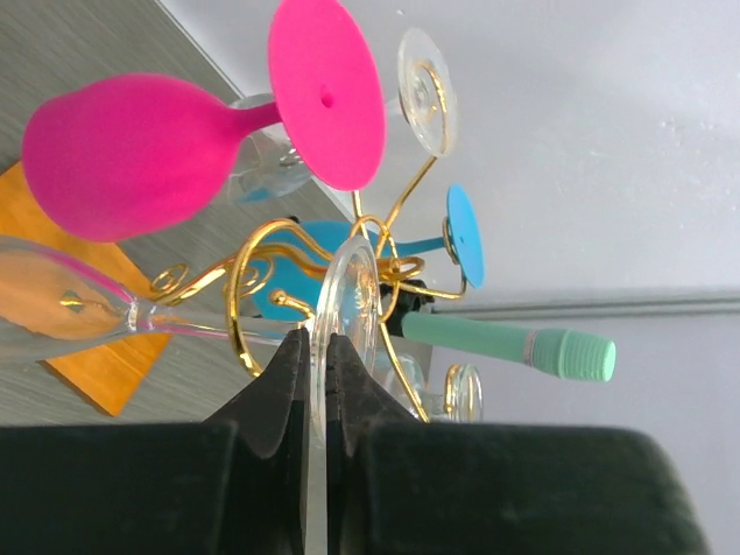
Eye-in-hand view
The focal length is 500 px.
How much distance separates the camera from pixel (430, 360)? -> About 43.5 inches.
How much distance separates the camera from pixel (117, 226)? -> About 9.4 inches.
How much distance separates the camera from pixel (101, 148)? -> About 8.4 inches.
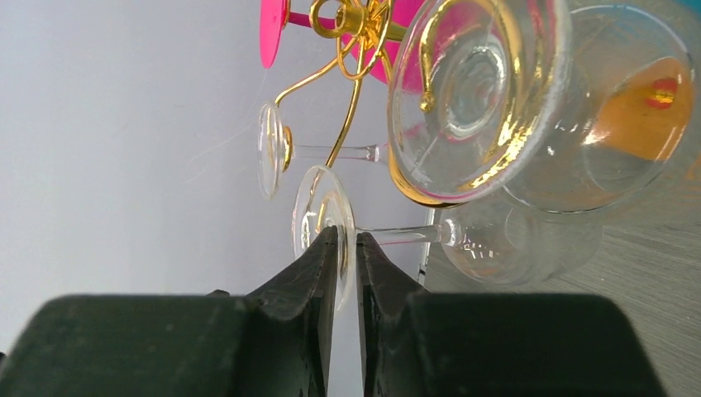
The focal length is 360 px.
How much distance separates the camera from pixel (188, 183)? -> About 21.3 inches.
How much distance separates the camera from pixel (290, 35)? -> About 22.0 inches.
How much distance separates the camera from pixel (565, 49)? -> About 2.6 inches.
